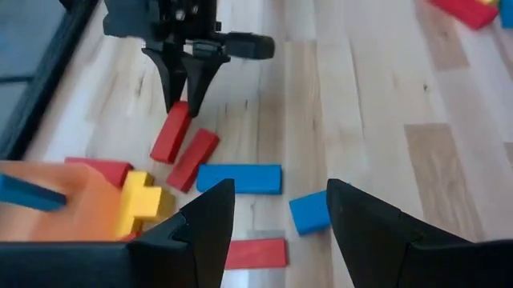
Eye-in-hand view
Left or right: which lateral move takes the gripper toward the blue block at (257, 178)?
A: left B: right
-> A
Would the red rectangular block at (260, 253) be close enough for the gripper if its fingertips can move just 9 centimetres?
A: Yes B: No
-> B
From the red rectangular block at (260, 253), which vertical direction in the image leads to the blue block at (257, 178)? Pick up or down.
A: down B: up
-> B
